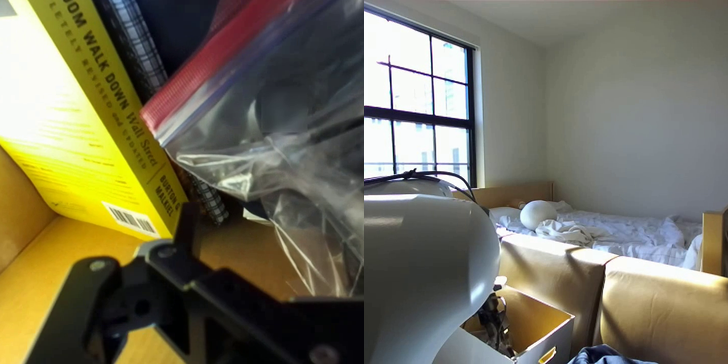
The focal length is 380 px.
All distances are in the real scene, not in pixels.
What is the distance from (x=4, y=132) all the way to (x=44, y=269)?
11.6cm

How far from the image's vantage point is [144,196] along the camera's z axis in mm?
257

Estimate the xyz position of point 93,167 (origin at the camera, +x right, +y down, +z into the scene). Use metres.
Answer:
(-0.060, -0.010, 0.270)

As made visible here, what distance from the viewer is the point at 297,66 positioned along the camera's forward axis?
16.2cm

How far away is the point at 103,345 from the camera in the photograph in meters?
0.09

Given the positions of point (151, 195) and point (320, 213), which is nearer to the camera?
point (320, 213)

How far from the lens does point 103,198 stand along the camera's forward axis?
29.8 centimetres

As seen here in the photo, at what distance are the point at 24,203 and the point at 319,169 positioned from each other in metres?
0.30

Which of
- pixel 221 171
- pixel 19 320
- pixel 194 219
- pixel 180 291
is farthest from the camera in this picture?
pixel 19 320

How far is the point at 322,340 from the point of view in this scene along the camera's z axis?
70 mm

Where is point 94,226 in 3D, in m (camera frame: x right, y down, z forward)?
(-0.077, 0.040, 0.351)

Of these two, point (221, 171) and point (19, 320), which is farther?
point (19, 320)

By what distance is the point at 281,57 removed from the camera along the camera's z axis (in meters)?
0.16

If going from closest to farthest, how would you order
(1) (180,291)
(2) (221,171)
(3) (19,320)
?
(1) (180,291)
(2) (221,171)
(3) (19,320)

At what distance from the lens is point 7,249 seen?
0.37 metres

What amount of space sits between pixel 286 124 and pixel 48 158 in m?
0.20

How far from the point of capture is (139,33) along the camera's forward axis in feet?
0.68

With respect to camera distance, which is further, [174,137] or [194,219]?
[174,137]

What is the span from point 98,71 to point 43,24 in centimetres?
3.4

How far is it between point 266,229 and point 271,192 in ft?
0.25

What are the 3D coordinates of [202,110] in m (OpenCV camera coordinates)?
(0.010, -0.035, 0.183)

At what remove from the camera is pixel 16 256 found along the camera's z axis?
379mm

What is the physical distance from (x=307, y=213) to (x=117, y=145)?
11.7cm
